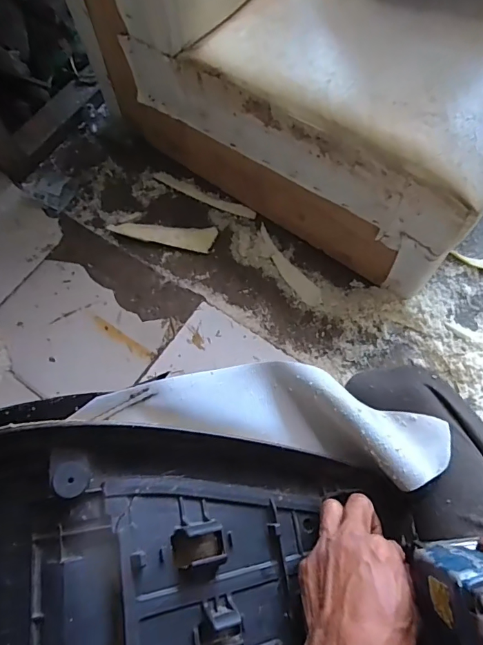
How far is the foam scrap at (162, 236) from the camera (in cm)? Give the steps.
Opposite edges: (107, 228), (217, 235)
True span ≈ 21.4 cm
Span in pixels = √((217 − 107)² + (235 − 228)²) = 110 px
Focal length ≈ 430 px
Distance = focal length × true span ÷ span in pixels = 430 × 21.4 ÷ 110 = 83.7 cm
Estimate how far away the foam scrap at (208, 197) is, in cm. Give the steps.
Opposite edges: (152, 175), (255, 218)
True span ≈ 22.3 cm
Span in pixels = √((255 − 152)² + (218 − 175)²) = 112 px
Distance = focal length × true span ÷ span in pixels = 430 × 22.3 ÷ 112 = 85.6 cm
